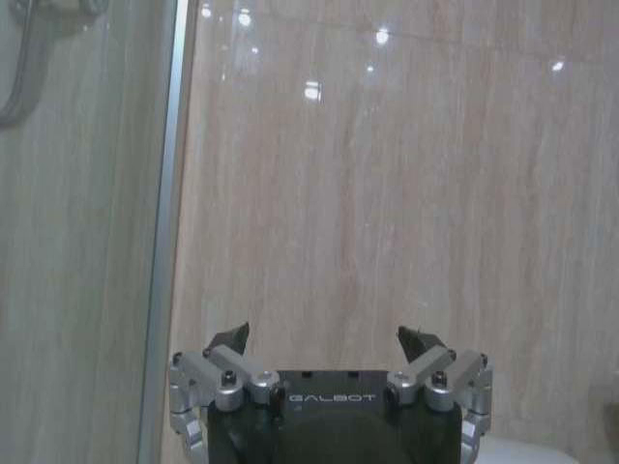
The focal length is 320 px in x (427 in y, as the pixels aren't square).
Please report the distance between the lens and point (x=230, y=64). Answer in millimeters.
619
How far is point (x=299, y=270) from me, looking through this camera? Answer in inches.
23.5
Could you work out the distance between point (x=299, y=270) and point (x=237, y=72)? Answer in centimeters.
31.9
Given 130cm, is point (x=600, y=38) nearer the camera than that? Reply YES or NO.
YES
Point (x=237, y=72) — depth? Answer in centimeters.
61.9
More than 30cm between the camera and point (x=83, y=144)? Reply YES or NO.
YES
